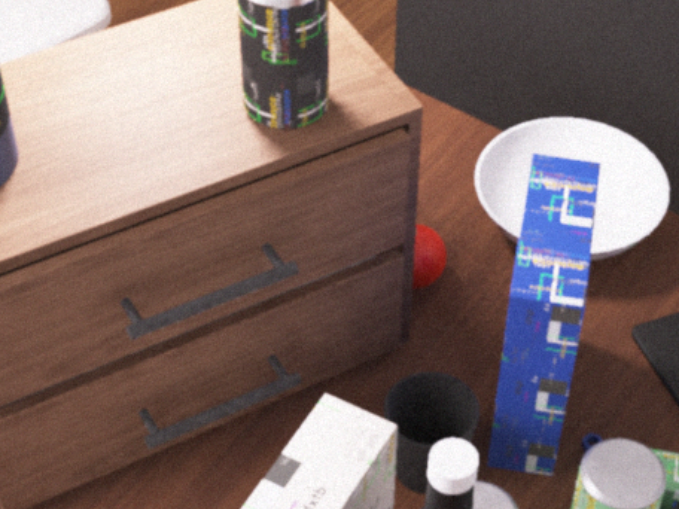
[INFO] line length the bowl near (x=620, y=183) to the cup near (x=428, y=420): 0.37 m
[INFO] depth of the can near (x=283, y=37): 1.07 m
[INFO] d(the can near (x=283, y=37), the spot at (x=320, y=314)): 0.27 m
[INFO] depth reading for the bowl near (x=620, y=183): 1.48 m
